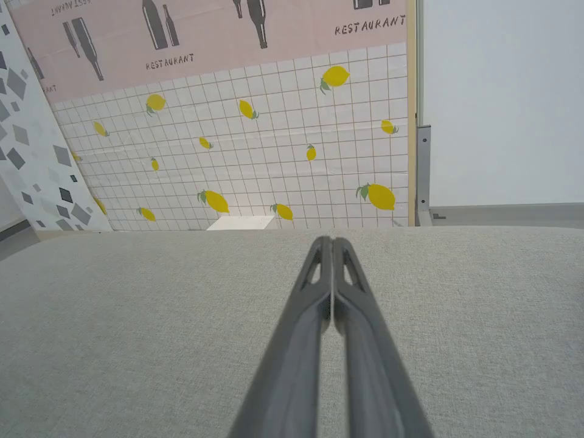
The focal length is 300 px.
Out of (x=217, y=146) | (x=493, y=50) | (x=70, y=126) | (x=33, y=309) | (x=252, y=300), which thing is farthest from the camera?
(x=70, y=126)

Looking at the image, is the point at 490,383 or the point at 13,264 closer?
the point at 490,383

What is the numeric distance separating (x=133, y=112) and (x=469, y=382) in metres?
1.203

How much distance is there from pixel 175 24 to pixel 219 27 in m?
0.140

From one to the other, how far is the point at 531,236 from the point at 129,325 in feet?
1.620

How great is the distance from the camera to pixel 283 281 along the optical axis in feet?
1.167

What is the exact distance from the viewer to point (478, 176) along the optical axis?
0.954m

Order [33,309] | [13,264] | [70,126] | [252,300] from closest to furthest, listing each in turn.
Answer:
[252,300] < [33,309] < [13,264] < [70,126]

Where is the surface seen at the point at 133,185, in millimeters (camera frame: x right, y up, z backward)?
(-622, 134, -1246)

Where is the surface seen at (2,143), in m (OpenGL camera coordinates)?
(-1.260, 0.331, -1.375)

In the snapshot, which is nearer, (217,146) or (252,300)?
(252,300)

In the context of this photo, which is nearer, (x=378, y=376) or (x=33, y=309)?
(x=378, y=376)

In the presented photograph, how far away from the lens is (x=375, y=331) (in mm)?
70

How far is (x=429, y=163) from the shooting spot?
0.976 meters

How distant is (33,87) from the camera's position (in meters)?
1.167

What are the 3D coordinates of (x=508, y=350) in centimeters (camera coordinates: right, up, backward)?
(17.3, -10.5, -22.2)

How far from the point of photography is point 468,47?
0.801m

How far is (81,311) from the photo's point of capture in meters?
0.384

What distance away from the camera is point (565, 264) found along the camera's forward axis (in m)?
0.300

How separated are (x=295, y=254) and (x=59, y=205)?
4.924 feet

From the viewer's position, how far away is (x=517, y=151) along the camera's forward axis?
2.884 feet

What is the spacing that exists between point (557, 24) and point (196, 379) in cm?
111.4

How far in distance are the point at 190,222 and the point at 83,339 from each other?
934mm
